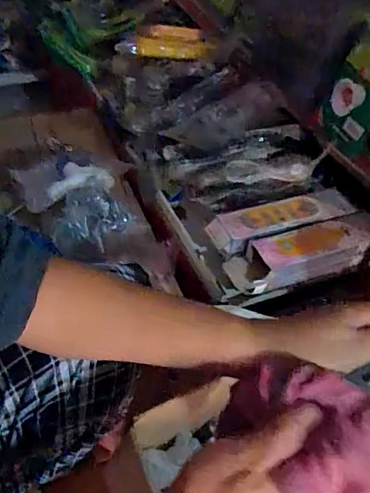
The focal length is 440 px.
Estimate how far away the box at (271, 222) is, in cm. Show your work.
Opposite edges: (210, 240), (341, 194)
True size parallel to the image plane: about 22.1 cm
Size in the image = sqrt((341 - 210)^2 + (240 - 194)^2) = 139 px
Distance from the camera = focal length * true size / size in the image = 440 * 22.1 / 139 = 70.0 cm
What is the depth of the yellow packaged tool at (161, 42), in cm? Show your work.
Opposite edges: (119, 44), (214, 52)
True size parallel to the image plane: about 19.9 cm
Size in the image = sqrt((214 - 119)^2 + (52 - 44)^2) = 95 px
Distance from the camera = focal length * true size / size in the image = 440 * 19.9 / 95 = 92.2 cm
